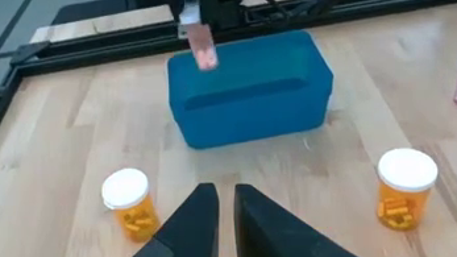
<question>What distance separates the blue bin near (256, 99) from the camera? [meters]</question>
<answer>0.467</answer>
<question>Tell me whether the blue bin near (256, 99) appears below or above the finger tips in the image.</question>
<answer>Above</answer>
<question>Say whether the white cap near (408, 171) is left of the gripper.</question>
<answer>No</answer>
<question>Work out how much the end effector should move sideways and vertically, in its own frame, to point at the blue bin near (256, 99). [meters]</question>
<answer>right 0.063 and down 0.072</answer>
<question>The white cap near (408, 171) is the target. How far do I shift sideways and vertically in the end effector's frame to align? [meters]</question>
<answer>right 0.174 and down 0.098</answer>
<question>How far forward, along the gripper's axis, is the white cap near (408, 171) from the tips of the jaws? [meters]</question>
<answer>0.227</answer>
